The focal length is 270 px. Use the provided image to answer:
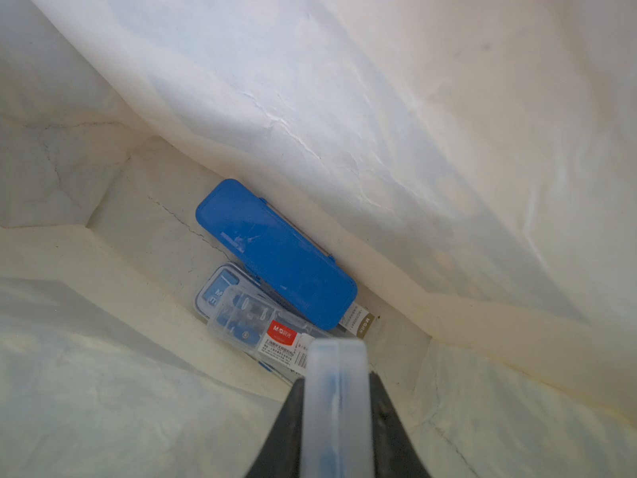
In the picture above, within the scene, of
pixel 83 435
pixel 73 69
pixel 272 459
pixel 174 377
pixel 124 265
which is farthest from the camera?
pixel 124 265

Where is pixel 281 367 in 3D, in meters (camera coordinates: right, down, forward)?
(-0.029, 0.099, 0.225)

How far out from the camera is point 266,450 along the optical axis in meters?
0.064

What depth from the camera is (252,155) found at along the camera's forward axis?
219 mm

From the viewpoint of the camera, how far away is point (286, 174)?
21.8 centimetres

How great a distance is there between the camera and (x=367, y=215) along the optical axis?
0.183 m

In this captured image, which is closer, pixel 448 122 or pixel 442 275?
pixel 448 122

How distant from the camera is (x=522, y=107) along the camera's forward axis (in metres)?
0.059

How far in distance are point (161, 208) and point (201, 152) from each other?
0.068 metres

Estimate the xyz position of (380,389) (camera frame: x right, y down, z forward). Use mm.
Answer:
(19, 44, 82)

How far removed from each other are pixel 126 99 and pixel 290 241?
0.512 feet

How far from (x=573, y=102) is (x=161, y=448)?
15.2 cm

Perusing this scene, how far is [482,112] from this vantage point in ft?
0.223

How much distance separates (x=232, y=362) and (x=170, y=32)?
21.4 cm

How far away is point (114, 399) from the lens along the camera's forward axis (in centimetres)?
10.6

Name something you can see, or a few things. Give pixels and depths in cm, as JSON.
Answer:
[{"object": "blue case", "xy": [277, 256], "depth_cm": 23.8}, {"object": "red label", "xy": [282, 333], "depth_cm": 22.3}]

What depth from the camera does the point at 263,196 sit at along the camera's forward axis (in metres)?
0.259

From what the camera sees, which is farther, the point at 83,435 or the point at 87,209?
the point at 87,209
